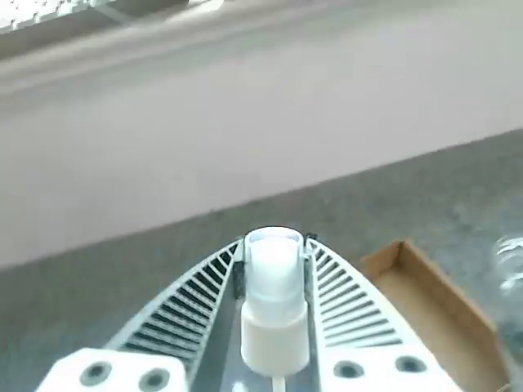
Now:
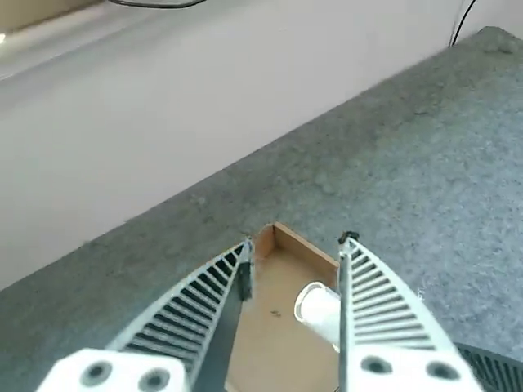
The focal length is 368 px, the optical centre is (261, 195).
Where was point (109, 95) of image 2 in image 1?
[275, 82]
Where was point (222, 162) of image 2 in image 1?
[353, 168]
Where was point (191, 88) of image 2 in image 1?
[349, 90]
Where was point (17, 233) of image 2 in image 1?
[163, 185]
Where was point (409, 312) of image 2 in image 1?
on the gripper
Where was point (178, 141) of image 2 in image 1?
[319, 138]
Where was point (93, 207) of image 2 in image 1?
[228, 180]
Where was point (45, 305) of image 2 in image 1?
[168, 254]
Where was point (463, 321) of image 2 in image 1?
out of view
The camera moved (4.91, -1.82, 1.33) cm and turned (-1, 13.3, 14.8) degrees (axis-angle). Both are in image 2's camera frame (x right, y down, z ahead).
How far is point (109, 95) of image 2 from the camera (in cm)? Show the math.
In image 1: (275, 82)
Lens distortion: small
With the camera's turn undone = (275, 82) rotated by (1, -13.3, -14.8) degrees = (158, 83)
Disparity in x = 158 - 109 = 49 px
Pixels from centre = 158 - 261 = -103 px
Depth = (focal length * move right - pixels from centre * move ahead) / disparity = (368 * 4.91 - (-103) * 1.33) / 49 = (1806.88 - (-136.99)) / 49 = 1943.87 / 49 = 39.7 cm
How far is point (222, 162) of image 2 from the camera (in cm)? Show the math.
In image 1: (353, 168)
Lens distortion: small
With the camera's turn undone = (353, 168) rotated by (1, -13.3, -14.8) degrees = (256, 151)
Disparity in x = 256 - 222 = 34 px
Pixels from centre = 256 - 261 = -5 px
Depth = (focal length * move right - pixels from centre * move ahead) / disparity = (368 * 4.91 - (-5) * 1.33) / 34 = (1806.88 - (-6.65)) / 34 = 1813.53 / 34 = 53.3 cm
